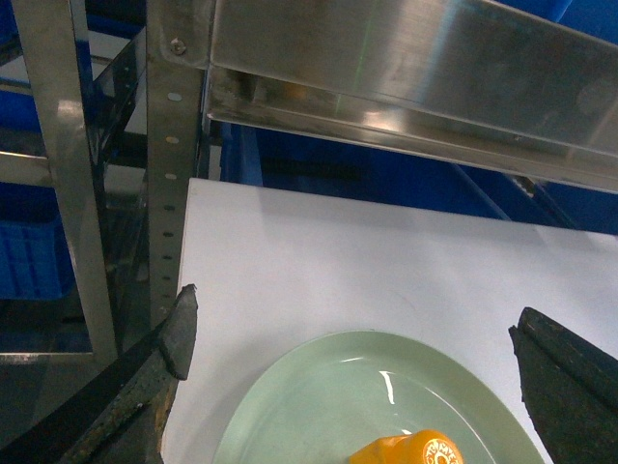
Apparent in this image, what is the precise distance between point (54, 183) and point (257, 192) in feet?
0.700

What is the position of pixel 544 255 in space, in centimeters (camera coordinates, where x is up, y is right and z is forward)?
(-1.6, 23.4, 40.1)

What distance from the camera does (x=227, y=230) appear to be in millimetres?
291

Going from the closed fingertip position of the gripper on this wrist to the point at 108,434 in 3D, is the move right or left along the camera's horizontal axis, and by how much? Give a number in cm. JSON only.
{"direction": "left", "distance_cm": 4.3}

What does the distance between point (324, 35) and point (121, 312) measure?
600mm

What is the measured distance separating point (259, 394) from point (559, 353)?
0.151 metres

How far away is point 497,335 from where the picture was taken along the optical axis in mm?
306

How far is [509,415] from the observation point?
227 millimetres

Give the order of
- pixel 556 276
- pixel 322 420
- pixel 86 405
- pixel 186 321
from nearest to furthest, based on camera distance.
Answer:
1. pixel 86 405
2. pixel 186 321
3. pixel 322 420
4. pixel 556 276

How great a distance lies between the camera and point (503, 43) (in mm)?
228

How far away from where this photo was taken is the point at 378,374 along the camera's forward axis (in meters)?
0.239

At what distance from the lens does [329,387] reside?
224 millimetres

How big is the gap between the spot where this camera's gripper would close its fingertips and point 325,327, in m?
0.163

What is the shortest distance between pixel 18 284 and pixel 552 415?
794 millimetres

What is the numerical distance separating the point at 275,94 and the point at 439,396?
0.216m

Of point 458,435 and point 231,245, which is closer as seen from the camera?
point 458,435

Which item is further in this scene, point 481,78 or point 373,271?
point 373,271

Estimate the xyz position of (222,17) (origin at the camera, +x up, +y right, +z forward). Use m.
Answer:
(0.111, -0.047, 0.194)

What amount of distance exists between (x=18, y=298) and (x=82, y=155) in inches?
18.63

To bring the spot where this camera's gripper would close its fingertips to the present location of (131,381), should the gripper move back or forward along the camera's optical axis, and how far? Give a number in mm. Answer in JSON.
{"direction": "back", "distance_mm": 30}

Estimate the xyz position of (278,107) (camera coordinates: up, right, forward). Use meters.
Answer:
(0.086, -0.025, 0.253)

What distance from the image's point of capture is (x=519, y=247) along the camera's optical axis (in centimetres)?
39.5

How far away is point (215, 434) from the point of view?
193 millimetres

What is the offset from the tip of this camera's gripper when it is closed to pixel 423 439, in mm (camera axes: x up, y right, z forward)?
(-63, 37, 66)

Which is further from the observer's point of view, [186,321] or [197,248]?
[197,248]

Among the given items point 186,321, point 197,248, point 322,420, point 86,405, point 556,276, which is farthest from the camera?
point 556,276

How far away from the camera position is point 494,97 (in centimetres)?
25.2
